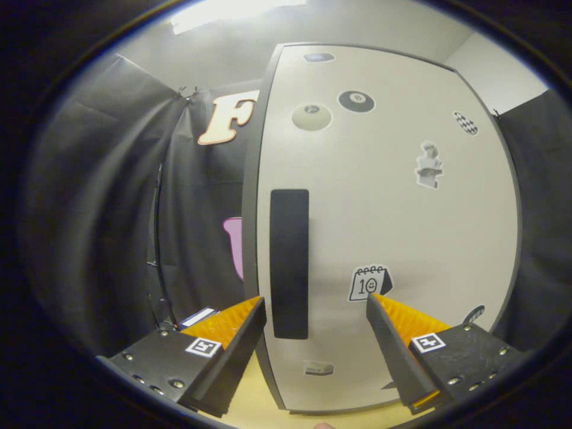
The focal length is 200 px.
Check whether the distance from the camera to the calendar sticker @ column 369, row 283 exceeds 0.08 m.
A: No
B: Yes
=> B
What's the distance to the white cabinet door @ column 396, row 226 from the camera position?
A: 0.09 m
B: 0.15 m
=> B
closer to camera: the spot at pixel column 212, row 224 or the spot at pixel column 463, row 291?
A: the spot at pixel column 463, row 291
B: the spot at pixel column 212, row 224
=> A
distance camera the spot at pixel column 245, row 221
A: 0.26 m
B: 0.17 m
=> B
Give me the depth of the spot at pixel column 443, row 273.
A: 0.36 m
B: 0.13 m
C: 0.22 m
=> B
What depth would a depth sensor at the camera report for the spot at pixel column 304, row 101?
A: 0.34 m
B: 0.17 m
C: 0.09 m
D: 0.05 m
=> B
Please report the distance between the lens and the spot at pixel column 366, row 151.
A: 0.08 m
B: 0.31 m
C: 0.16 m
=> C
